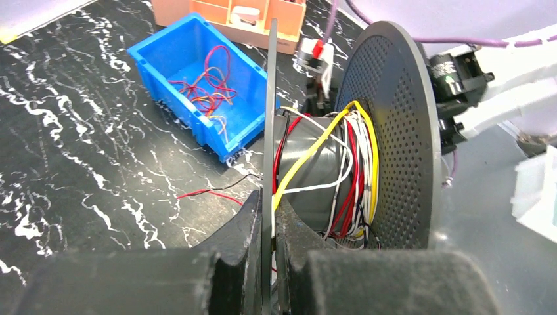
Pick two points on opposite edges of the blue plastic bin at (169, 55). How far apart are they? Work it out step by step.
Real size ≈ 25.3 cm
Edges: (157, 33), (258, 133)
Apparent size = √((258 - 157)² + (133 - 33)²) = 142 px
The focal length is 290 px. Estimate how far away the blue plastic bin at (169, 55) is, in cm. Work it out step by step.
Depth = focal length × real size / apparent size = 290 × 25.3 / 142 = 51.7 cm
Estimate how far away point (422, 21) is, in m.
0.70
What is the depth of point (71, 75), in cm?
56.2
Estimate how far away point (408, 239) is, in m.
0.12
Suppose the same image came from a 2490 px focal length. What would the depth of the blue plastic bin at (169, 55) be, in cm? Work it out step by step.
Depth = focal length × real size / apparent size = 2490 × 25.3 / 142 = 443.6 cm
